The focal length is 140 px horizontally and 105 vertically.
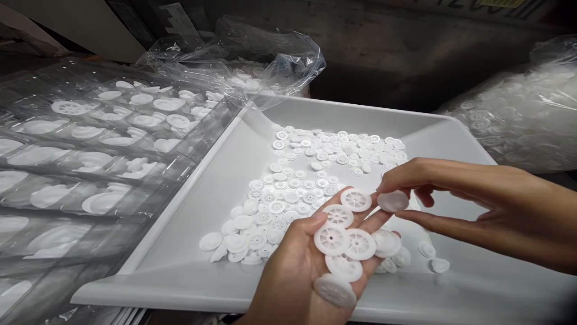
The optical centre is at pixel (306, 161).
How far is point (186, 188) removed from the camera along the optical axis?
0.614ft

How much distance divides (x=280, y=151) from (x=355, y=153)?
18.0 centimetres

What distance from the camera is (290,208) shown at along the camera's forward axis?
250 millimetres

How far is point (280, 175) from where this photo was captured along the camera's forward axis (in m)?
0.290

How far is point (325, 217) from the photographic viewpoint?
0.385 ft

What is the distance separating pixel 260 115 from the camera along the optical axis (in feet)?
1.124

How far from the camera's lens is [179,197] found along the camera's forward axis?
0.179 metres

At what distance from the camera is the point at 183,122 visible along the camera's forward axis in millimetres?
226

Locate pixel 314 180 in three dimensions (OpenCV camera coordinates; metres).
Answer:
(0.016, 0.051, 0.295)

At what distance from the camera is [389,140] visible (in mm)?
387

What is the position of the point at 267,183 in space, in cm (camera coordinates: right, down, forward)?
(-7.6, 5.6, 28.0)

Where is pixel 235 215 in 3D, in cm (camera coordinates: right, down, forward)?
(-11.2, 11.1, 22.8)

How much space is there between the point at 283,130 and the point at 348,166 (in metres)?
0.201

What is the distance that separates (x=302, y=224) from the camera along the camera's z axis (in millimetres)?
107

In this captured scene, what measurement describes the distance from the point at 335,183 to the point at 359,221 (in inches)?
6.40
